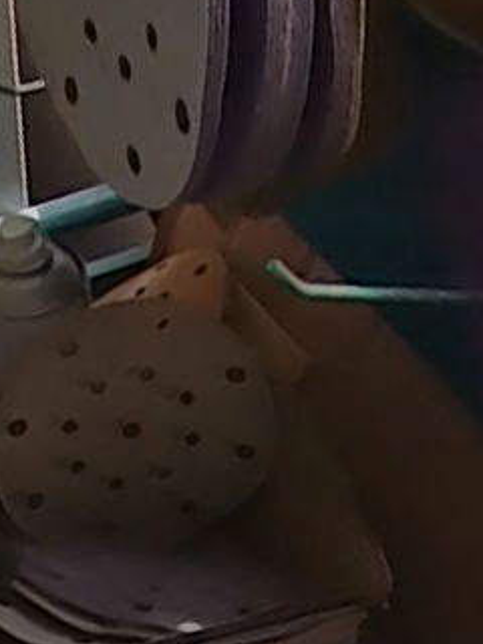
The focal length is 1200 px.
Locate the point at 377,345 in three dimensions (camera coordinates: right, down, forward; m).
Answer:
(0.073, 0.013, 0.660)

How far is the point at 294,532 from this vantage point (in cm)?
53.7

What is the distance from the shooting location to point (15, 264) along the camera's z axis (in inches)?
21.08

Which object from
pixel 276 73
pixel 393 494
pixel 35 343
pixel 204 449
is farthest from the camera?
pixel 393 494

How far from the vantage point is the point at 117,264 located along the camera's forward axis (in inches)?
29.01

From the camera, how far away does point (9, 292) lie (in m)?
0.543

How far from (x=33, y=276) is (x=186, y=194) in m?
0.226

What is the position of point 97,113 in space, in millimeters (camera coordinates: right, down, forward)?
(-45, -65, 373)

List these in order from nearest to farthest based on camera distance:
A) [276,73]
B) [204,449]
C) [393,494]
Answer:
[276,73] < [204,449] < [393,494]

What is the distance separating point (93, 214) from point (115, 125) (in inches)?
17.11

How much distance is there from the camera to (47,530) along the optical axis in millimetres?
591

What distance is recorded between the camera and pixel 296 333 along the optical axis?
2.152 ft

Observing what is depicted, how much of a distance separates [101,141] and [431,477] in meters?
0.388

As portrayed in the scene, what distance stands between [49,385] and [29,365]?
0.052 feet

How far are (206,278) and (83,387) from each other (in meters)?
0.155

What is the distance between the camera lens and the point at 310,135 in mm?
322

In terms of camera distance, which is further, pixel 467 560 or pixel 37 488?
pixel 467 560

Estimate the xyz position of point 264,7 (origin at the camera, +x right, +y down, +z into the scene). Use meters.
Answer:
(0.005, -0.074, 0.287)

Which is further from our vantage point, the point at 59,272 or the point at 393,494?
the point at 393,494

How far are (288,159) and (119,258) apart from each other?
42.0 centimetres

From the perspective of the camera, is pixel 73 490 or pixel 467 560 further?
pixel 467 560

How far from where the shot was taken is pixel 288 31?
29.3 centimetres

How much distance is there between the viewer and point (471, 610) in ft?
2.345
